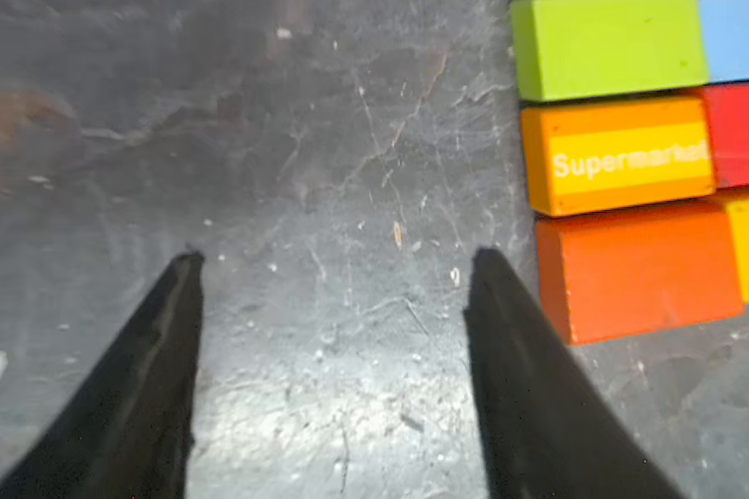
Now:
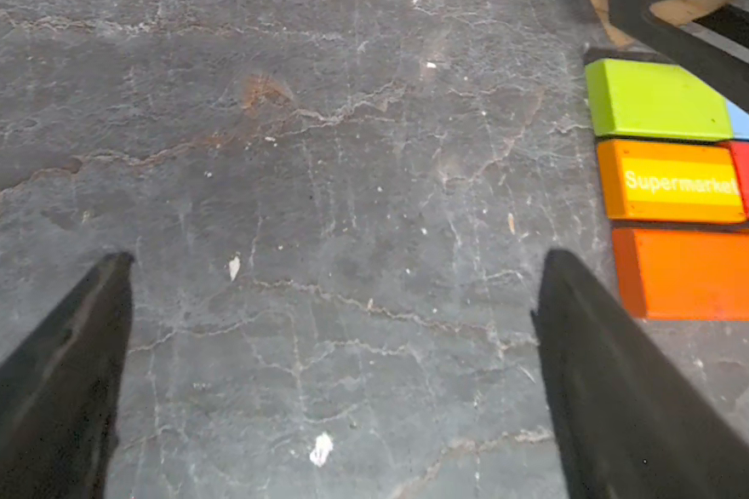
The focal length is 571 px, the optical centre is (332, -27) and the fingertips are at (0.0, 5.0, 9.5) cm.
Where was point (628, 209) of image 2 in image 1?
[555, 205]
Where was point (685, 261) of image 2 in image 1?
[627, 261]
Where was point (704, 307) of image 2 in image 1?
[648, 317]
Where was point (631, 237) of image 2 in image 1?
[557, 241]
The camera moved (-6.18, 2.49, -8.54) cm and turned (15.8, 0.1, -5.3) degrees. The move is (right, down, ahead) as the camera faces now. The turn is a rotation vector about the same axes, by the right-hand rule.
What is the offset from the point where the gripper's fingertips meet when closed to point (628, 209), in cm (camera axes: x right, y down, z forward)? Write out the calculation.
Same point in image 1: (555, 205)
Lens distortion: small
With the camera's turn undone = (555, 205) rotated by (-15.8, -0.1, 5.3) degrees = (559, 442)
Parallax in y = 442 - 209 = 233 px
Pixels from centre = 442 - (-27) = 469 px
Depth = (focal length × move down - pixels from centre × move ahead) / parallax = (571 × 2.49 - 469 × (-8.54)) / 233 = (1421.79 - (-4005.26)) / 233 = 5427.05 / 233 = 23.3 cm
Right of the camera ≈ 12.1 cm
Down from the camera ≈ 9.0 cm
Offset = (right, down, depth) - fingertips = (12.1, 9.0, 23.3) - (0.0, 5.0, 9.5) = (12.1, 4.0, 13.8) cm
If I closed now, would that point be between the fingertips? no
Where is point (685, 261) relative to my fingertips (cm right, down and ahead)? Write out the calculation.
Same point in image 1: (627, 261)
Lens distortion: small
With the camera's turn undone = (627, 261) rotated by (-15.8, -0.1, 5.3) degrees = (648, 532)
Parallax in y = 532 - 261 = 271 px
Pixels from centre = 532 - (-27) = 559 px
Depth = (focal length × move down - pixels from centre × move ahead) / parallax = (571 × 2.49 - 559 × (-8.54)) / 271 = (1421.79 - (-4773.86)) / 271 = 6195.65 / 271 = 22.9 cm
Right of the camera ≈ 14.2 cm
Down from the camera ≈ 10.8 cm
Offset = (right, down, depth) - fingertips = (14.2, 10.8, 22.9) - (0.0, 5.0, 9.5) = (14.2, 5.8, 13.4) cm
If I closed now, would that point be between the fingertips? no
